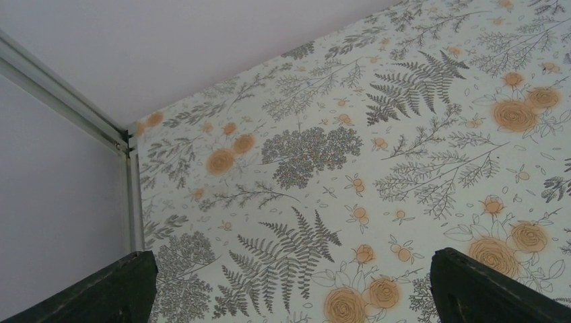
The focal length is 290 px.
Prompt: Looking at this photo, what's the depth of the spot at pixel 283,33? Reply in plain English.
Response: The spot at pixel 283,33 has a depth from the camera of 18.3 inches.

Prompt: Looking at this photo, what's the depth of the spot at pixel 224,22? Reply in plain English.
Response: The spot at pixel 224,22 has a depth from the camera of 16.5 inches.

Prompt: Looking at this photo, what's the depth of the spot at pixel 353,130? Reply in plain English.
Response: The spot at pixel 353,130 has a depth from the camera of 14.8 inches.

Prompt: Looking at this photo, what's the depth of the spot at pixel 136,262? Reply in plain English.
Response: The spot at pixel 136,262 has a depth from the camera of 3.3 inches.

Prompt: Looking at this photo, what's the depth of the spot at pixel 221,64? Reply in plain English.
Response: The spot at pixel 221,64 has a depth from the camera of 18.7 inches.

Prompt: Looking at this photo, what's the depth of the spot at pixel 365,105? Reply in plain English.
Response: The spot at pixel 365,105 has a depth from the camera of 15.4 inches.

